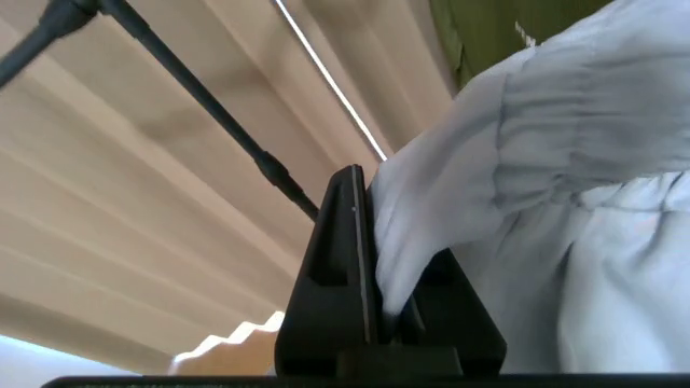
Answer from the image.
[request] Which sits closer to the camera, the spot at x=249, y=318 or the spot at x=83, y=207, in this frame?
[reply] the spot at x=83, y=207
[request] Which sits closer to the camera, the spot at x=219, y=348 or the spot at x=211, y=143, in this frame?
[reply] the spot at x=211, y=143
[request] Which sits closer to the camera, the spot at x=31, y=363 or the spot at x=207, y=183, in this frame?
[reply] the spot at x=207, y=183
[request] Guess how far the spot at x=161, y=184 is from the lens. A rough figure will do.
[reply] ~78 cm
